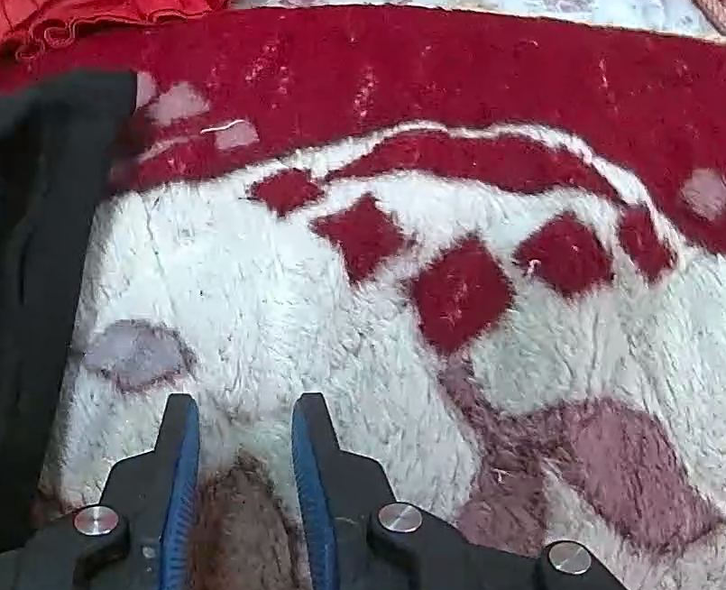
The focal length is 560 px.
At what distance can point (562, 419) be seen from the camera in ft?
0.40

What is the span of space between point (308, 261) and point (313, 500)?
70 millimetres

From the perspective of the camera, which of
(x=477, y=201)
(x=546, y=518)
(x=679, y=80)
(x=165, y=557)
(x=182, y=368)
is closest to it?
(x=165, y=557)

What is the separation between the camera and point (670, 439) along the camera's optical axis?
4.68 inches

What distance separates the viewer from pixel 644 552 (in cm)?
10.7

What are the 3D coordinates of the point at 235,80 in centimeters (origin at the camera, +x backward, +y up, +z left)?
(-19.2, 8.0, 4.5)

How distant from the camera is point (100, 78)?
15.5 centimetres

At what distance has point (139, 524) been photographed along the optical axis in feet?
0.24

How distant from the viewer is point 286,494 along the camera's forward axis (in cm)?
11.9

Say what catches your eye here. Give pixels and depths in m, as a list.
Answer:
- fuzzy blanket (547, 356): 0.128 m

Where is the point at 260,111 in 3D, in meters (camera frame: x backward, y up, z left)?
(-0.181, 0.063, 0.034)

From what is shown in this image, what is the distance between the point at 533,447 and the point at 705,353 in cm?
5.7

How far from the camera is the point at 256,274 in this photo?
145 millimetres

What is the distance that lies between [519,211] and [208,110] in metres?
0.11

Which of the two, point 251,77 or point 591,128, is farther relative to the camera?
point 251,77

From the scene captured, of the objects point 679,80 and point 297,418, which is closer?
point 297,418

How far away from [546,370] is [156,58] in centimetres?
19.5

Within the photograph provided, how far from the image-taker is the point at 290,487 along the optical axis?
120mm
